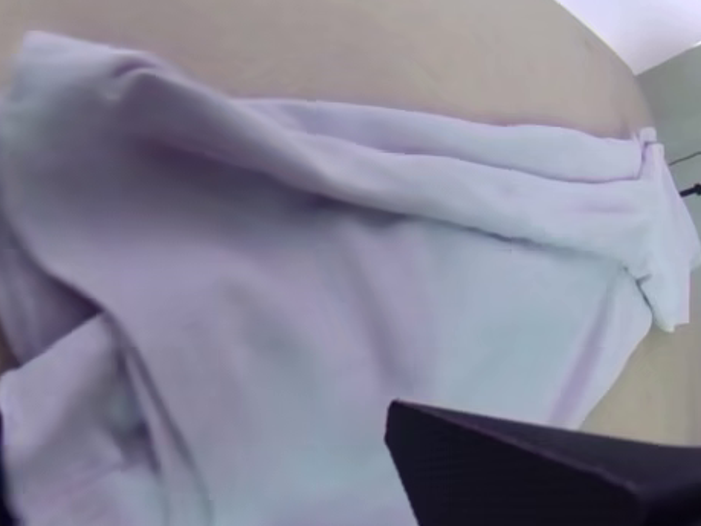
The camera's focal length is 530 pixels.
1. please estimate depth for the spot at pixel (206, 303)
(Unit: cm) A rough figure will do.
Roughly 12 cm.
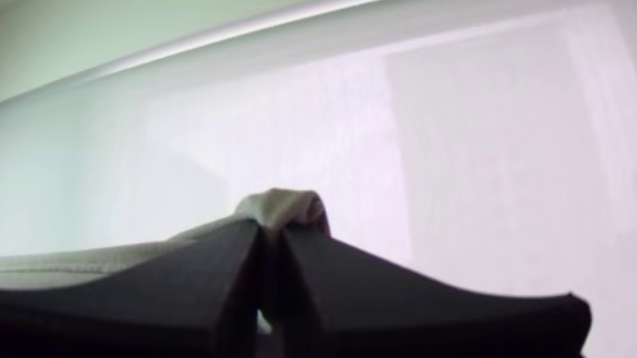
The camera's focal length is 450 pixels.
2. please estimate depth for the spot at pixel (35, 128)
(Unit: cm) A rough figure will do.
Roughly 103 cm.
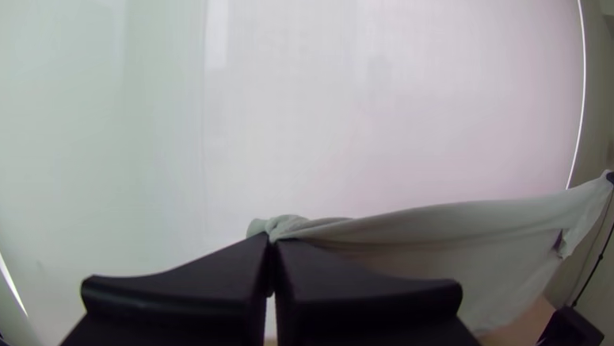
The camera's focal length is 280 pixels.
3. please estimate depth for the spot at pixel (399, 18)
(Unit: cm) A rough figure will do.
Roughly 36 cm.
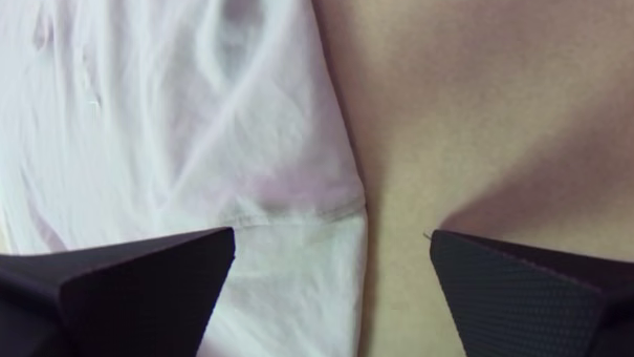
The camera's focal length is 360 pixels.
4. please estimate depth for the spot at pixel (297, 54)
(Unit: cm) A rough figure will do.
Roughly 12 cm.
